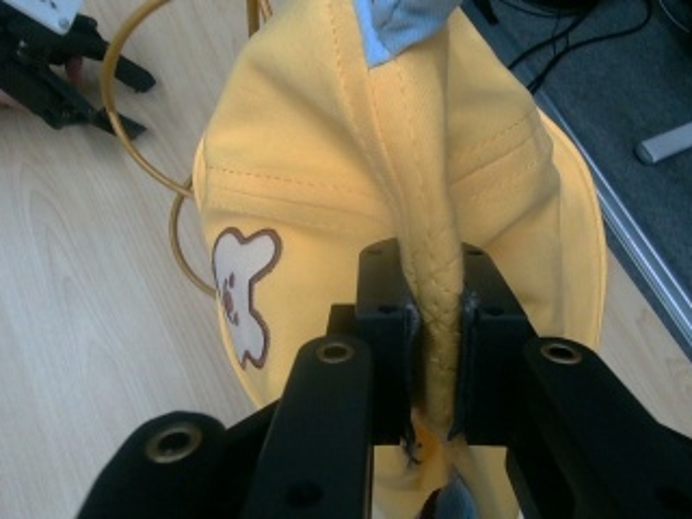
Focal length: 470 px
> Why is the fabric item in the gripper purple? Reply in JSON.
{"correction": "The fabric item in the gripper is mostly yellow, not purple."}
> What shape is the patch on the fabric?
It is shaped like a cartoon animal with rounded ears.
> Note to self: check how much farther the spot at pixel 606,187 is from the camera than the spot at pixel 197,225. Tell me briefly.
Roughly 33.0 inches farther from the camera.
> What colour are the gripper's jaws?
Black
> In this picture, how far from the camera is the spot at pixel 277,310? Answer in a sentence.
The depth is 5.2 inches.
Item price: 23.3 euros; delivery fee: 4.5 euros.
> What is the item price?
23.3 euros
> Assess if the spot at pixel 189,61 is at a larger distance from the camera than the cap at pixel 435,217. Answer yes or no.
Yes
